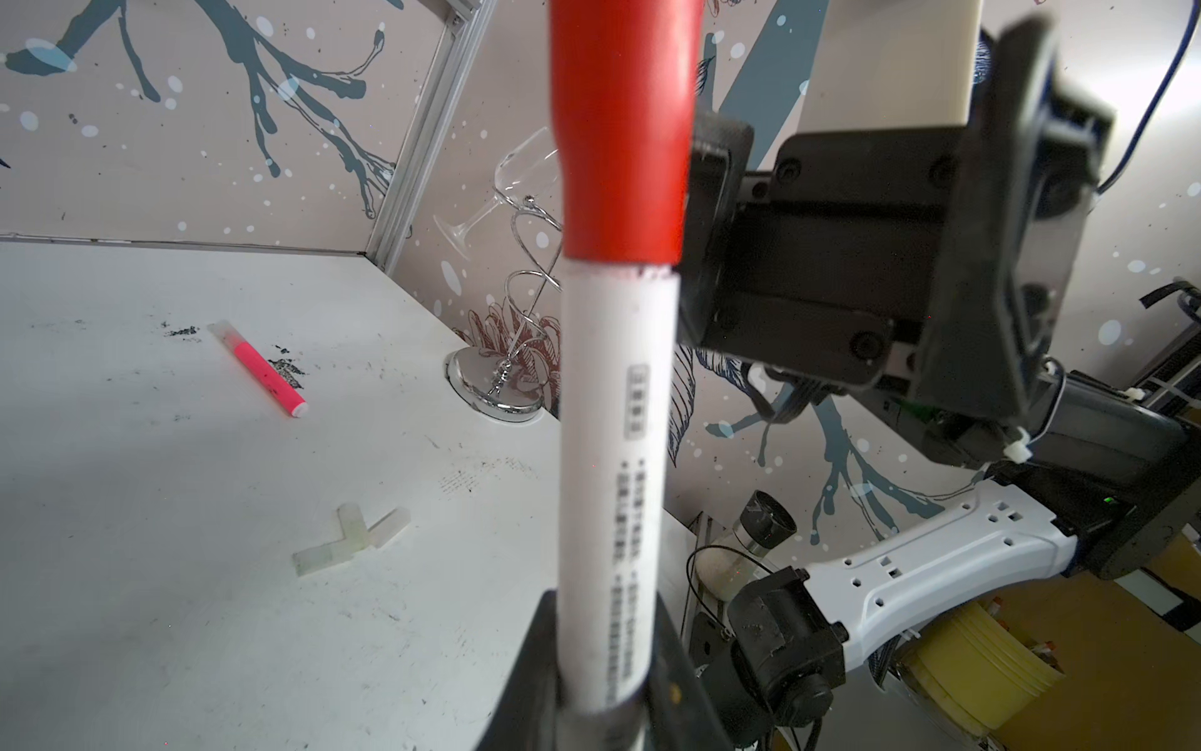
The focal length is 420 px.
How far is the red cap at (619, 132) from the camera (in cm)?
4.7
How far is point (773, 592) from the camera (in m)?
0.35
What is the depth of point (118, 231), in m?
0.47
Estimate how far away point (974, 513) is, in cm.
34.7
